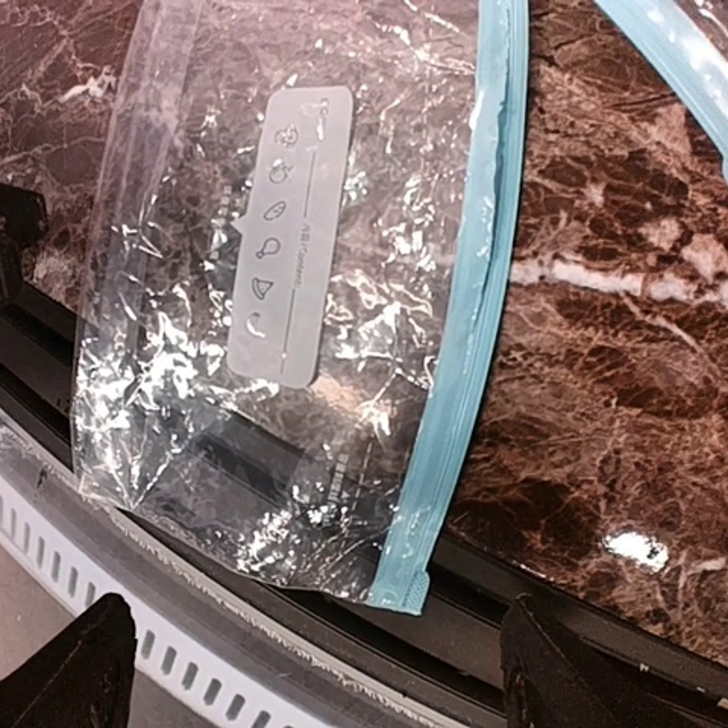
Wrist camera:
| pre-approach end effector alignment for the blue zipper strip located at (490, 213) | Right: 4.2 cm, up: 6.9 cm |
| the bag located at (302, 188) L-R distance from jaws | Left: 0.5 cm |
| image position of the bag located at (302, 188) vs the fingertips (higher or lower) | Higher |
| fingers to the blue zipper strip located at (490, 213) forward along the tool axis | 6.3 cm |
